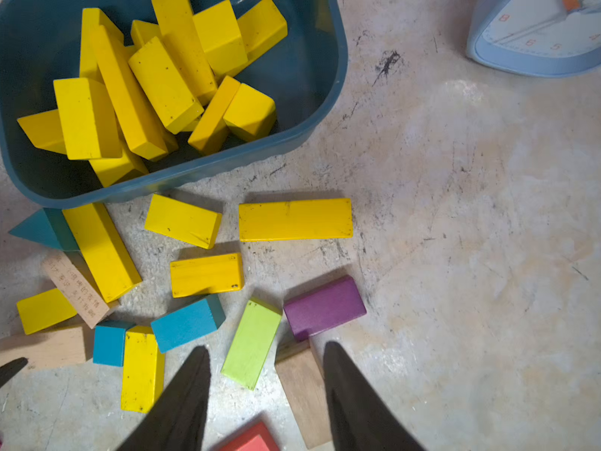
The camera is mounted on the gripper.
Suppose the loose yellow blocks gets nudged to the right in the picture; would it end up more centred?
yes
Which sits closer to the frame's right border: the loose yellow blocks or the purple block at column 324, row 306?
the purple block
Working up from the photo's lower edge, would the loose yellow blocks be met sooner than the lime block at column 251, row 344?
no
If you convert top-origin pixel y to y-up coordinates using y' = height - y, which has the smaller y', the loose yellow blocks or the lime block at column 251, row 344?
the lime block
